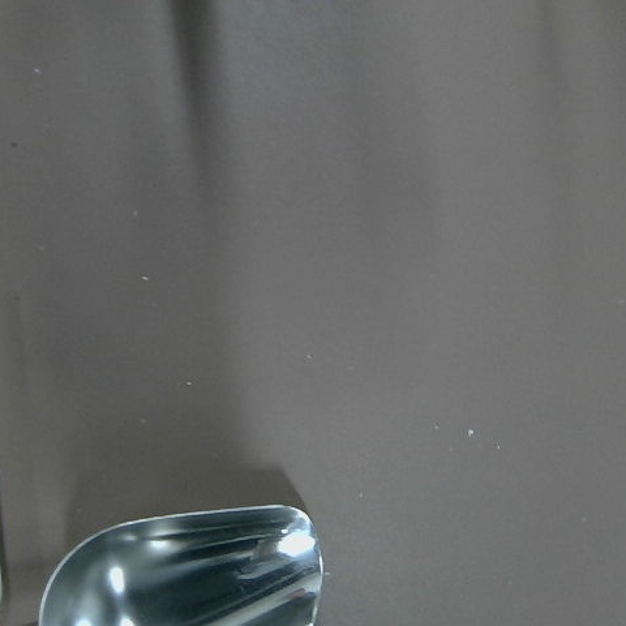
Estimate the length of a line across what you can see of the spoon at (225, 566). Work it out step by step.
Actual span ≈ 14.0 cm
Edge pixels: (58, 566), (321, 566)
Span in the image = 321 - 58 = 263 px
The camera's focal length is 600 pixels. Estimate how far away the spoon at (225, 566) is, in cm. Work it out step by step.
Depth = focal length · actual span / span in the image = 600 · 14.0 / 263 = 31.9 cm
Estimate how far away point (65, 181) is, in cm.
34.1
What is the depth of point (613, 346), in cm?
33.5
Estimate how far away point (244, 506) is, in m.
0.344
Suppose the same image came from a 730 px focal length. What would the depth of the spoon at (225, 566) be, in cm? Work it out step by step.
Depth = focal length · actual span / span in the image = 730 · 14.0 / 263 = 38.9 cm
